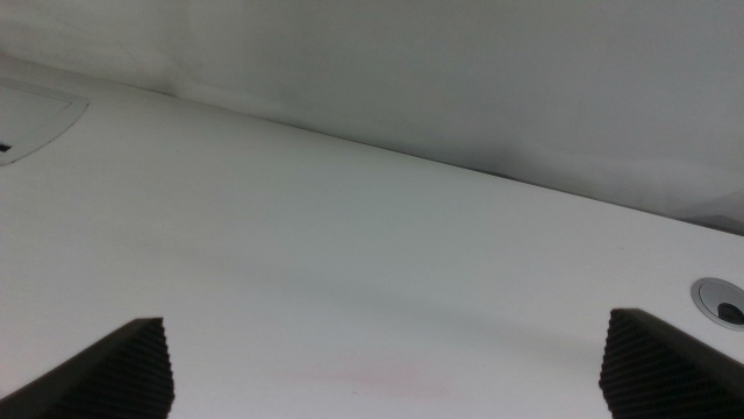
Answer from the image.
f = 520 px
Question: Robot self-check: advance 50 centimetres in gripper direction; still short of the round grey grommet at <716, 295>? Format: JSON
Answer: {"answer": false}

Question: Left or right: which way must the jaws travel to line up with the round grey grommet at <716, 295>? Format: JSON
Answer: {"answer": "right"}

